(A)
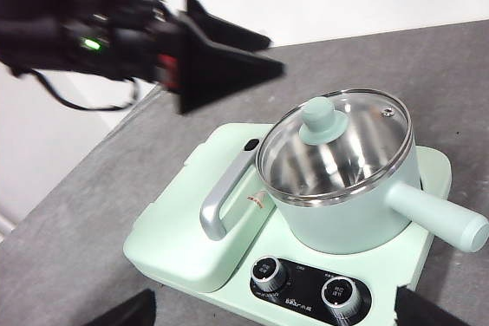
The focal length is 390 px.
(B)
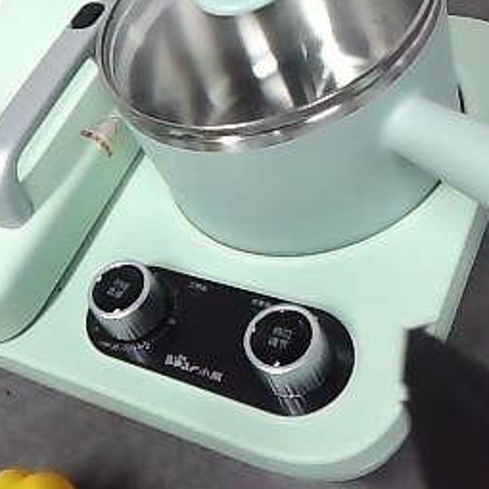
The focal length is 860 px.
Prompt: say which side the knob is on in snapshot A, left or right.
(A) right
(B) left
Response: A

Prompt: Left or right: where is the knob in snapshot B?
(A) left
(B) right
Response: A

